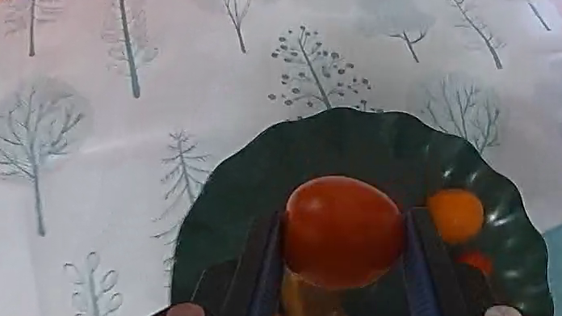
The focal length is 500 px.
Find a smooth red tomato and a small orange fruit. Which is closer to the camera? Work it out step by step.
Smooth red tomato: at (345, 234), depth ≈ 10.7 cm
Small orange fruit: at (456, 214), depth ≈ 30.1 cm
Depths: 10.7 < 30.1
Closer to the camera: smooth red tomato
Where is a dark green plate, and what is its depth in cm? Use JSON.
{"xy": [509, 238], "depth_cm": 31.3}
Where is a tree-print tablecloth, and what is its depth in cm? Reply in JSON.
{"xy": [32, 85], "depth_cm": 33.9}
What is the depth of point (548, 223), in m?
0.347
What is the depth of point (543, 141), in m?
0.386
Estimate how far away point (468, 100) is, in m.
0.395
